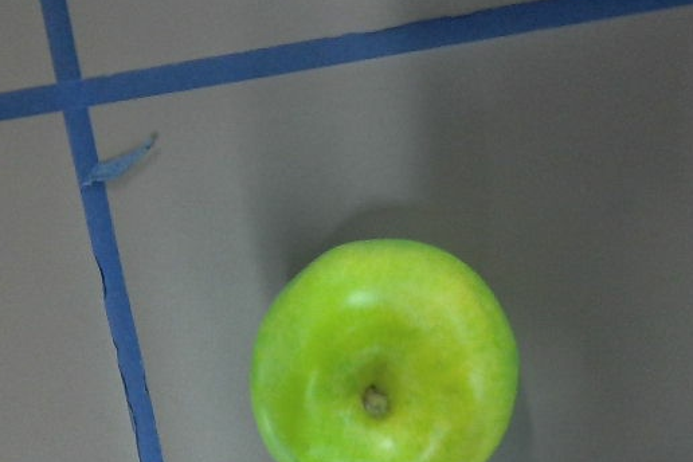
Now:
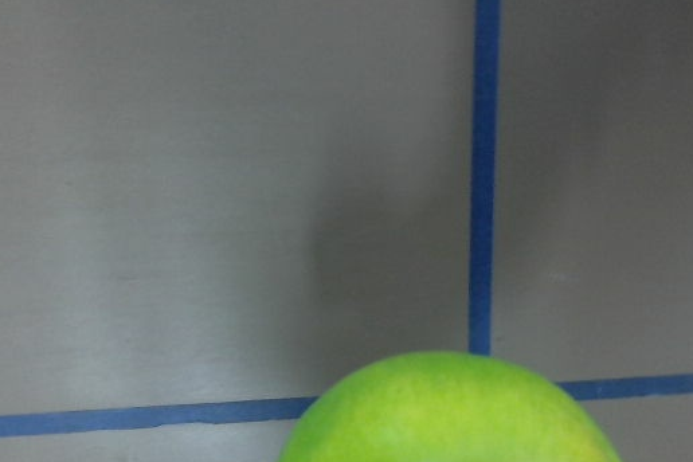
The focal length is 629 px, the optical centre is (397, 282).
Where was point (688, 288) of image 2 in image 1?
out of view
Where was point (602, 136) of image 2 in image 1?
out of view
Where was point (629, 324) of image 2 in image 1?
out of view
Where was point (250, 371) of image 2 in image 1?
out of view
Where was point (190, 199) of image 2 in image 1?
out of view
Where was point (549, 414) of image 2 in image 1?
moved
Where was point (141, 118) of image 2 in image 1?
out of view
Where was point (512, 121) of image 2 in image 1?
out of view
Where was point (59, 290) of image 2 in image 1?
out of view
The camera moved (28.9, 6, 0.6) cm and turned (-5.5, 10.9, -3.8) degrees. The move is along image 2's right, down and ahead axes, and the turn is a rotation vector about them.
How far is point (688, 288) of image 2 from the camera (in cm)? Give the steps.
In image 1: out of view, so can't triangulate
Depth ≈ 30.0 cm
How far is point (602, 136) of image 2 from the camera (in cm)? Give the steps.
In image 1: out of view, so can't triangulate
Depth ≈ 27.4 cm
